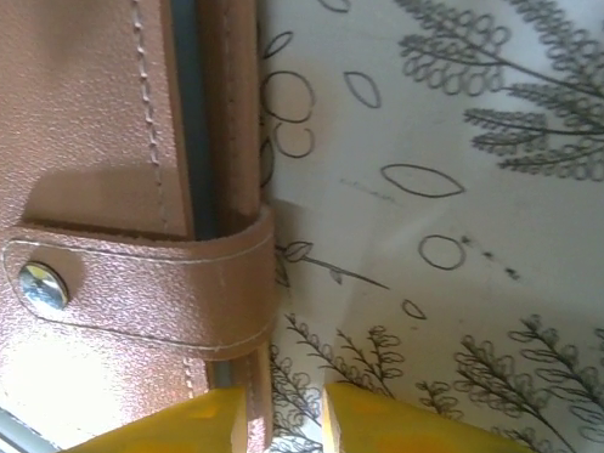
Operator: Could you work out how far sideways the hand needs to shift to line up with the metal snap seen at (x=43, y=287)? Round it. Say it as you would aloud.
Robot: left: four centimetres
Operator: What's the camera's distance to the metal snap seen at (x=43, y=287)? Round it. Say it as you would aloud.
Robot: eight centimetres
